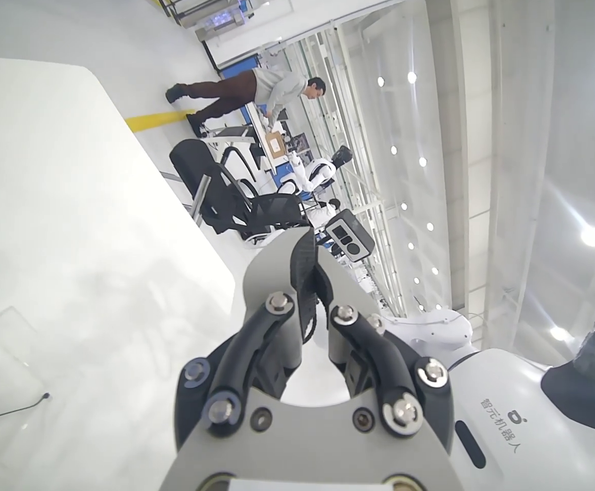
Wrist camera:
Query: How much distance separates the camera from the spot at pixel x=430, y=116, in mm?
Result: 4011 millimeters
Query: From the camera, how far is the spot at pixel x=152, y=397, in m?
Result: 0.33 meters
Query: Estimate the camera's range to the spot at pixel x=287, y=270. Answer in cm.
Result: 10 centimeters
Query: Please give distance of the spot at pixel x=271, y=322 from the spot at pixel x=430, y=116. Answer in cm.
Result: 508 centimeters
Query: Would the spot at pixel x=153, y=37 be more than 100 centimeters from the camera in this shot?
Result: yes
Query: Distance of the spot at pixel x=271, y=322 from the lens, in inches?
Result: 3 inches
